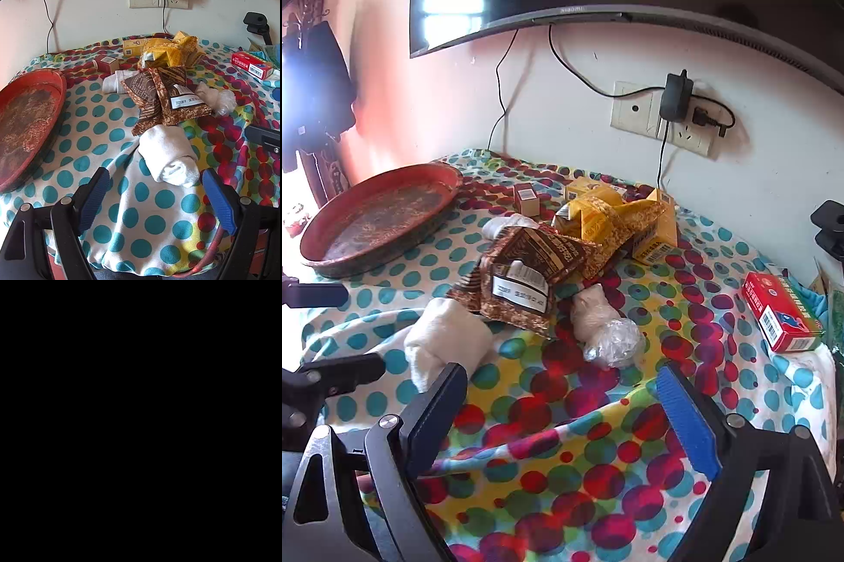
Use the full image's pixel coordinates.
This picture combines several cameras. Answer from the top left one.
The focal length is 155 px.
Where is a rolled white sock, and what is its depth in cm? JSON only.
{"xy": [169, 154], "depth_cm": 15.9}
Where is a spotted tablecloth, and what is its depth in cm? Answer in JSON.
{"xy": [97, 126], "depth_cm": 23.9}
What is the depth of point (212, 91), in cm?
24.1
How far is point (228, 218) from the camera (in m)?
0.065
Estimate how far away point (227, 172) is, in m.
0.194
